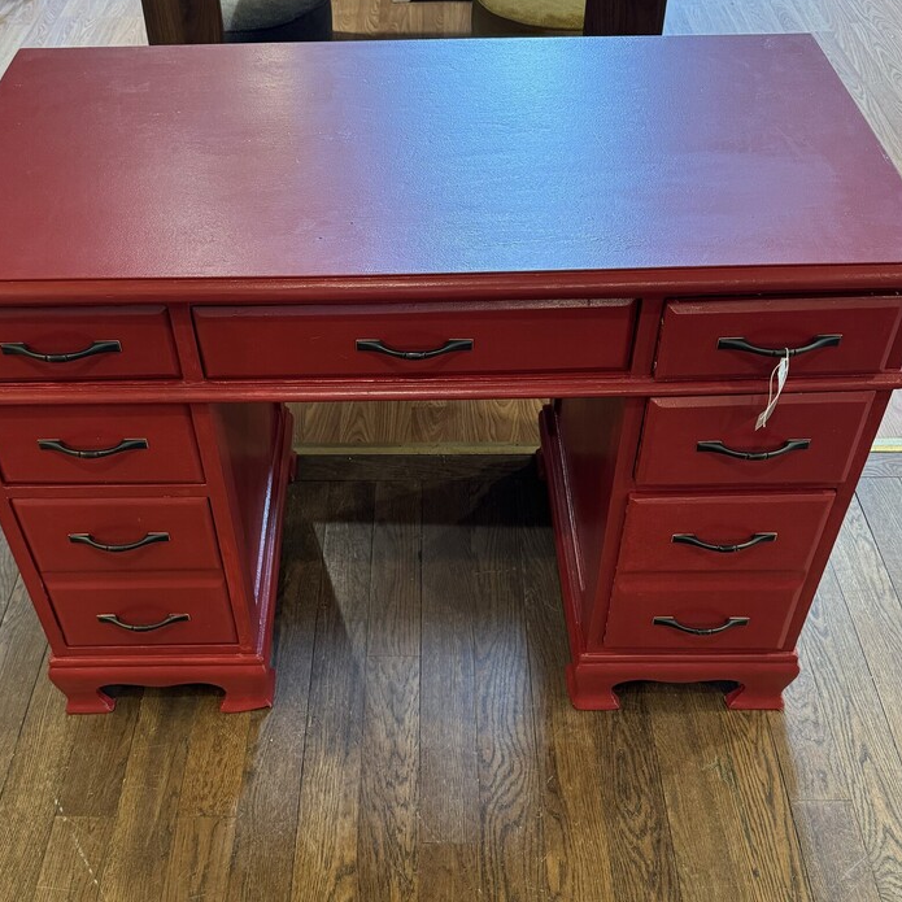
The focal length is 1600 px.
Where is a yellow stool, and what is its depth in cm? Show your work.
Pixel: (528, 12)
Endpoints: (473, 13), (583, 9)
Size in pixels = √((583 − 473)² + (13 − 9)²) = 110 px
Actual size ≈ 23.3 cm
Distance from the camera = focal length × actual size / size in pixels = 1600 × 23.3 / 110 = 338.9 cm
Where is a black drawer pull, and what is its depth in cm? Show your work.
Pixel: (780, 349)
Endpoints: (718, 348), (839, 343)
Size in pixels = √((839 − 718)² + (348 − 343)²) = 121 px
Actual size ≈ 12.7 cm
Distance from the camera = focal length × actual size / size in pixels = 1600 × 12.7 / 121 = 167.9 cm
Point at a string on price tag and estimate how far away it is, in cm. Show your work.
Pixel: (775, 390)
Endpoints: (761, 428), (788, 348)
Size in pixels = √((788 − 761)² + (428 − 348)²) = 84 px
Actual size ≈ 9.1 cm
Distance from the camera = focal length × actual size / size in pixels = 1600 × 9.1 / 84 = 173.3 cm
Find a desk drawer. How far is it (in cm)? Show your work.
Pixel: (417, 339)
Endpoints: (199, 343), (631, 335)
Size in pixels = √((631 − 199)² + (343 − 335)²) = 432 px
Actual size ≈ 45.9 cm
Distance from the camera = focal length × actual size / size in pixels = 1600 × 45.9 / 432 = 170.0 cm
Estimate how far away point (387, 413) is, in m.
2.653
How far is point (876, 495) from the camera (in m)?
2.438
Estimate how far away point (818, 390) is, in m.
1.736
